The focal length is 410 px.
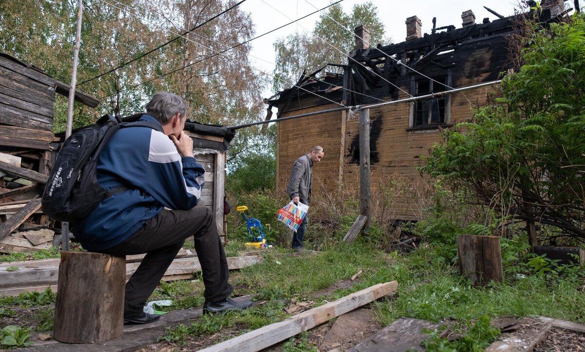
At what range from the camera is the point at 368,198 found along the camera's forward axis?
26.4 ft

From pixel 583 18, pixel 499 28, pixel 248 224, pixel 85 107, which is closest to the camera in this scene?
pixel 583 18

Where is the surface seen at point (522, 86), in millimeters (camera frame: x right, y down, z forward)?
(2865, -1115, 5078)

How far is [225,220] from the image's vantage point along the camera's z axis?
10.4 meters

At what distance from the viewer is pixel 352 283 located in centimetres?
503

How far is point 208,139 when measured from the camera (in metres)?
10.0

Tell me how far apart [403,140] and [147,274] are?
46.9 ft

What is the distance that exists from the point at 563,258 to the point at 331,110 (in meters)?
6.06

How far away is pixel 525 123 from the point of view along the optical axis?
491 cm

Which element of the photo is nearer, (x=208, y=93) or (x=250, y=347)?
(x=250, y=347)

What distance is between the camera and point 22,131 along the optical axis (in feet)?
30.2

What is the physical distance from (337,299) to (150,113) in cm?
233

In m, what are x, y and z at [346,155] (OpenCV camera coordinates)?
(2.35, -0.90, 17.77)

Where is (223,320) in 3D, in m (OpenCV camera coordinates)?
(-0.52, 1.10, 3.10)

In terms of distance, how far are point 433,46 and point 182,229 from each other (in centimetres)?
1536

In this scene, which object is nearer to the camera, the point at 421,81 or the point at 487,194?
the point at 487,194

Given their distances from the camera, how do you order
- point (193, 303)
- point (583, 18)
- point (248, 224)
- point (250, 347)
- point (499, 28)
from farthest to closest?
point (499, 28), point (248, 224), point (583, 18), point (193, 303), point (250, 347)

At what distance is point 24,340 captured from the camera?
2549 millimetres

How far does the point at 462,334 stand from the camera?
279 cm

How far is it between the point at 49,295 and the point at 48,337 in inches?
67.9

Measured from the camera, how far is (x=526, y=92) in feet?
16.5

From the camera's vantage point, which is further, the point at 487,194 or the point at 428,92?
the point at 428,92

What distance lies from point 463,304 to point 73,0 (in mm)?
28562
